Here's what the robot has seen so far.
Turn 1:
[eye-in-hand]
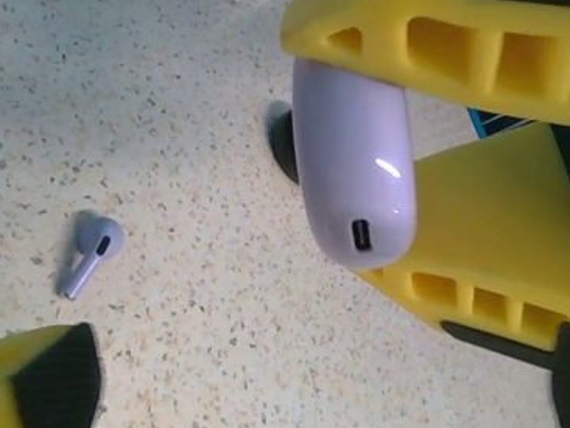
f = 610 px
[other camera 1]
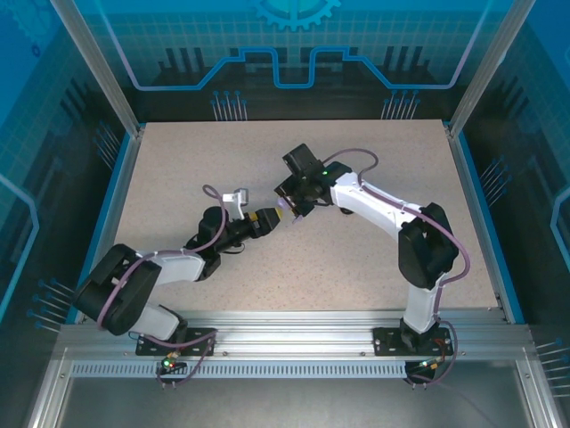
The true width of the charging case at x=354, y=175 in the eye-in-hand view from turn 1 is 2 cm.
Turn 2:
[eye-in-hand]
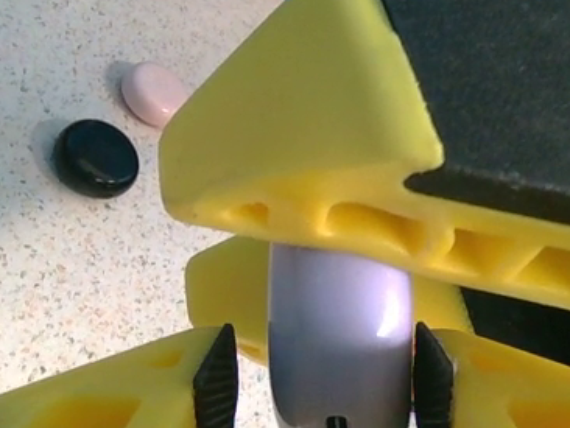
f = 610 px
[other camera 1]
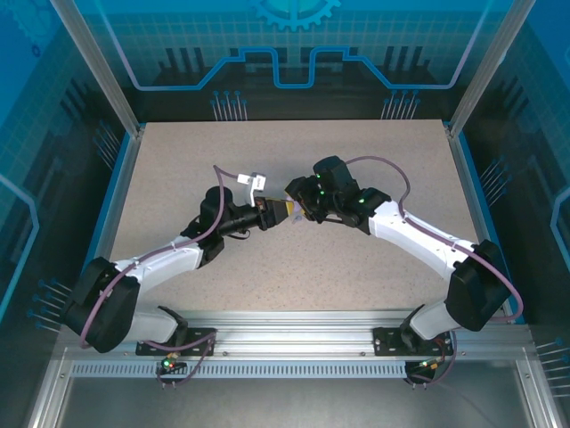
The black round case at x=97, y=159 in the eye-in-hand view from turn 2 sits 34 cm from the camera.
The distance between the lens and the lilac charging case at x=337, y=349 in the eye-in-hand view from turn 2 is 8 cm.
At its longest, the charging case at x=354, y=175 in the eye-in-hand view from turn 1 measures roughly 4 cm.
